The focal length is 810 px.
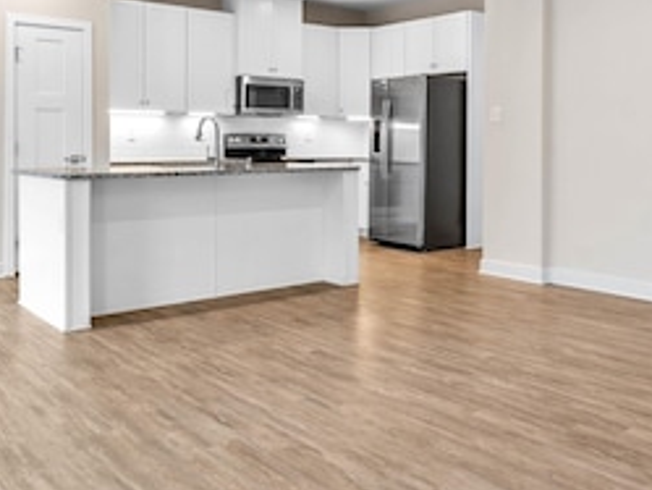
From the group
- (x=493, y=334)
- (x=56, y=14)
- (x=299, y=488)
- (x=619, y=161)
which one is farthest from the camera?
(x=56, y=14)

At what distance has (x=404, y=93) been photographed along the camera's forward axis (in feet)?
28.2

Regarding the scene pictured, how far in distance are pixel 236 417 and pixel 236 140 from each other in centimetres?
617

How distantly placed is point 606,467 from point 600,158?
3.77m

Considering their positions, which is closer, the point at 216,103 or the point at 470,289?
the point at 470,289

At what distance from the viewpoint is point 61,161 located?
7.44 metres

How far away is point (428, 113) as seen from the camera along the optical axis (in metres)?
8.31

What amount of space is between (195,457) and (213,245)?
9.97 feet

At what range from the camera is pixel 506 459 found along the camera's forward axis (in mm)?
2708

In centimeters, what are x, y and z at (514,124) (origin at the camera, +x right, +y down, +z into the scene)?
(158, -100, 654)

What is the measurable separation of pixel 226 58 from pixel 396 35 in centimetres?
191

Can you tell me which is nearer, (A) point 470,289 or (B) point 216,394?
(B) point 216,394

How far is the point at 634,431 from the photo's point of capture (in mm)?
2912

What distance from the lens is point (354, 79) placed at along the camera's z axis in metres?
9.76

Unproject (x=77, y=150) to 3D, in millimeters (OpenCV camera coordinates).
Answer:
(-2085, -805, 7540)

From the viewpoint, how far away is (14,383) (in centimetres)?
395

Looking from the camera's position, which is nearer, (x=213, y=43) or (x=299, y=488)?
(x=299, y=488)

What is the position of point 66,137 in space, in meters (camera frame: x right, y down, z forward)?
(-2.15, -0.91, 7.48)

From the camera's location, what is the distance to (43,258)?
546 cm

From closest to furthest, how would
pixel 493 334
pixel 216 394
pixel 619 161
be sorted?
pixel 216 394
pixel 493 334
pixel 619 161

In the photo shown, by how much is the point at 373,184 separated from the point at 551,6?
3457 mm

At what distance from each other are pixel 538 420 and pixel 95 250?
3270mm

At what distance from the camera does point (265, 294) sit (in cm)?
606
